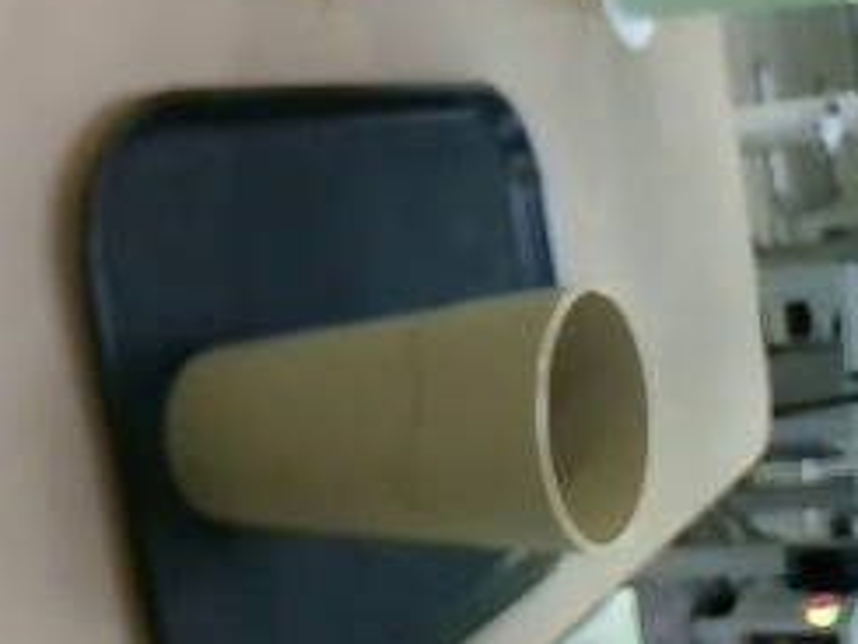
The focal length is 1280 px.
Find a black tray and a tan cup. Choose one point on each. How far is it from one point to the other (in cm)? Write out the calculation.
Black tray: at (250, 211), depth ≈ 50.0 cm
Tan cup: at (481, 421), depth ≈ 37.1 cm
Difference across the image ≈ 12.1 cm
Depth difference = 50.0 - 37.1 = 12.9 cm
Total distance = √(difference across the image² + depth difference²) = √(12.1² + 12.9²) = 17.7 cm
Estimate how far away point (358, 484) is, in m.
0.402
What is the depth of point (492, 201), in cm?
67.1
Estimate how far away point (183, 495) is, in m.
0.453
